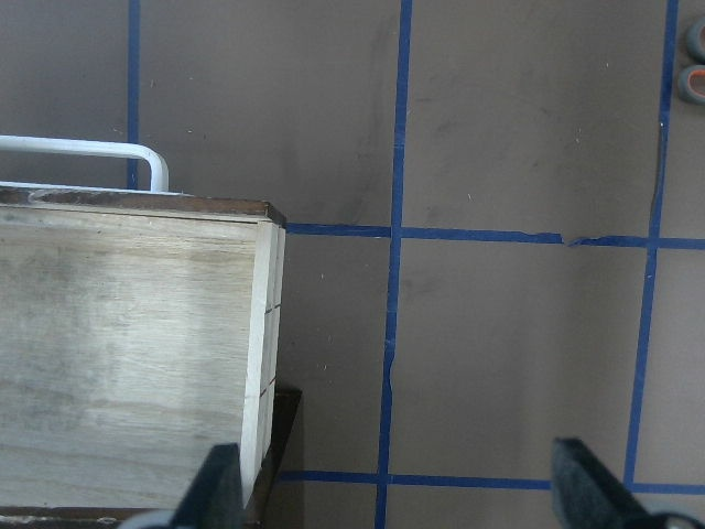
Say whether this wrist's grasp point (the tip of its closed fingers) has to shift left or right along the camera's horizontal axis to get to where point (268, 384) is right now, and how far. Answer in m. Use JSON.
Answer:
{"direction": "left", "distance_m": 0.069}

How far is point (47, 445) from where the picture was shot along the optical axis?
35.6 centimetres

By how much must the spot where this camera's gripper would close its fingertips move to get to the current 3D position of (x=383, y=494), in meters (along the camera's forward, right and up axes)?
(0.331, 0.017, -0.161)

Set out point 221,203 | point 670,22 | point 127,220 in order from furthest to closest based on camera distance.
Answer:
point 670,22, point 127,220, point 221,203

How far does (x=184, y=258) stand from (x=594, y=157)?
14.26 inches

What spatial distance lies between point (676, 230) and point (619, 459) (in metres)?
0.221

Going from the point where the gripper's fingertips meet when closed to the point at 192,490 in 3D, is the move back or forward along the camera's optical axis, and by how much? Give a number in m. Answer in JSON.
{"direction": "back", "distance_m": 0.041}

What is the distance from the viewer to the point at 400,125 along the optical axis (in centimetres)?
45.8

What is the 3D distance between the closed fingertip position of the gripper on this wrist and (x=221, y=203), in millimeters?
186

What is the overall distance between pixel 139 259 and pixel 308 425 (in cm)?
23.0

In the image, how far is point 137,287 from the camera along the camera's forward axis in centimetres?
35.7

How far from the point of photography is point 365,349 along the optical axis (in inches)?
18.85

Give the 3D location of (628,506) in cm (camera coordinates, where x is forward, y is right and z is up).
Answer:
(11.0, 5.9, -5.2)

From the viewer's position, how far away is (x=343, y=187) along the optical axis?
0.464 meters

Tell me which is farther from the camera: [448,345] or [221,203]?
[448,345]

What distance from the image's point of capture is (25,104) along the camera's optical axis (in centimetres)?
45.9

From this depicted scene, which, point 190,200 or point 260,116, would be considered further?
point 260,116

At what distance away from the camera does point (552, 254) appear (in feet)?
1.538

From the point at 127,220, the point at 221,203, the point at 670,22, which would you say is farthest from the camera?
the point at 670,22

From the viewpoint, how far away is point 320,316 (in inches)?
18.75

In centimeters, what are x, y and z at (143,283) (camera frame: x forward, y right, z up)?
(35.7, -14.7, -1.2)

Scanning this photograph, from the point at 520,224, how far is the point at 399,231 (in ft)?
0.363

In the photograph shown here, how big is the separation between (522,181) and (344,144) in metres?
0.164

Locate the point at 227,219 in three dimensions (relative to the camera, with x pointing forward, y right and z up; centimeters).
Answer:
(32.0, -7.9, 2.9)

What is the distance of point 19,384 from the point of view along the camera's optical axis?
13.99 inches

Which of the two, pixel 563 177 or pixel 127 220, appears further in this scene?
pixel 563 177

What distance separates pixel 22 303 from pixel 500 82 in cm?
41.9
